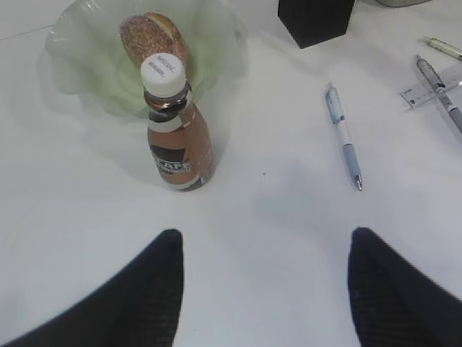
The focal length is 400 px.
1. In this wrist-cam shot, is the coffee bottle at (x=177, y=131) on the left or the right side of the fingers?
Left
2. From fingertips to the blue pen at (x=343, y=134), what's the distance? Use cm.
35.6 centimetres
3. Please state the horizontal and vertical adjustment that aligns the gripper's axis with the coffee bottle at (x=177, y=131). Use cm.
7.3 centimetres to the left and 3.3 centimetres down
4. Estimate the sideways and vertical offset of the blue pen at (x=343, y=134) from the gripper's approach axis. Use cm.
9.3 centimetres to the right and 7.4 centimetres down
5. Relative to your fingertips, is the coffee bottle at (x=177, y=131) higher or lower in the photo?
Higher
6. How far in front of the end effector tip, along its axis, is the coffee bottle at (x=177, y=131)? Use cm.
22.1 centimetres
